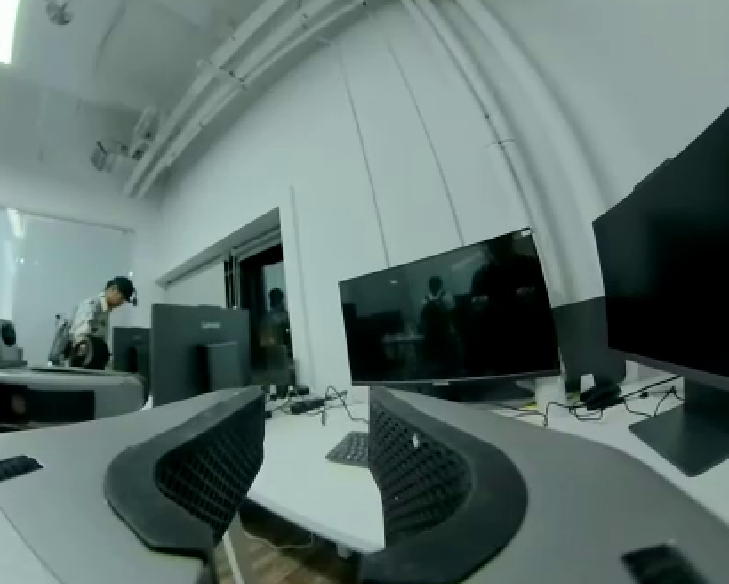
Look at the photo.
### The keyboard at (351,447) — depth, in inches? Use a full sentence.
The z-distance from the camera to the keyboard at (351,447) is 24.8 inches.

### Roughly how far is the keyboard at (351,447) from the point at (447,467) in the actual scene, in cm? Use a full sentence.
The keyboard at (351,447) and the point at (447,467) sit about 64.7 centimeters from each other.

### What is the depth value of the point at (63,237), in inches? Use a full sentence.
In camera coordinates, the point at (63,237) has a depth of 66.3 inches.

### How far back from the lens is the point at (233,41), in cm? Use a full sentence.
Looking through the camera, the point at (233,41) is about 109.5 centimeters away.

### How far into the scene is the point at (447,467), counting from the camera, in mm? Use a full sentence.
The camera is separated from the point at (447,467) by 76 millimeters.

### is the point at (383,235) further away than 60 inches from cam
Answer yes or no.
no

